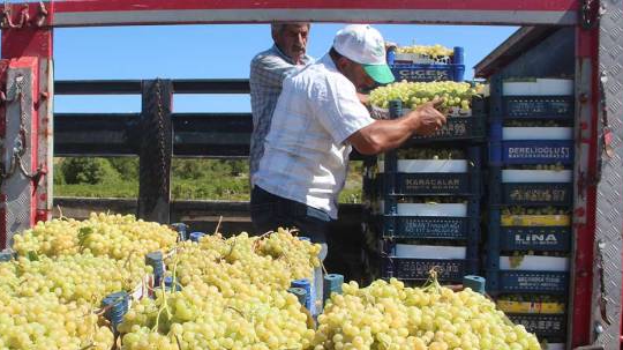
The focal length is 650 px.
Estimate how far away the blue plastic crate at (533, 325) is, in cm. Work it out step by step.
Opposite edges: (507, 316), (565, 316)
Physical span ≈ 32.0 cm
Span in pixels = 565 - 507 = 58 px
Distance from the camera = focal length · physical span / span in pixels = 650 · 32.0 / 58 = 358.6 cm
